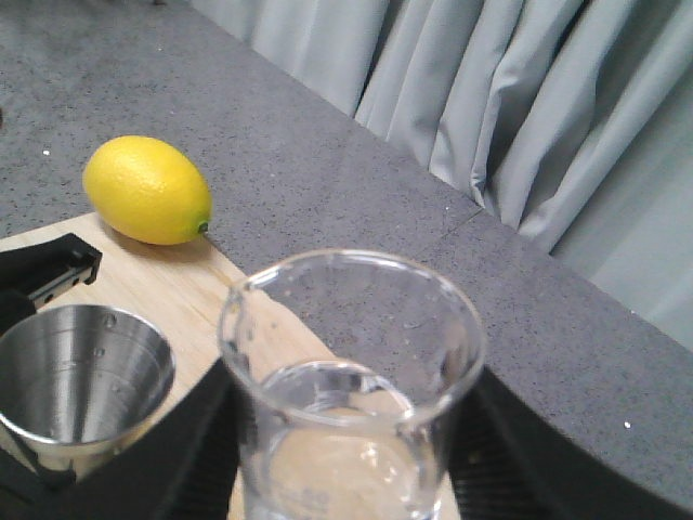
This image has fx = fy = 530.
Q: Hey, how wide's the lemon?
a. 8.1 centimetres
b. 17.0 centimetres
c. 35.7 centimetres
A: a.
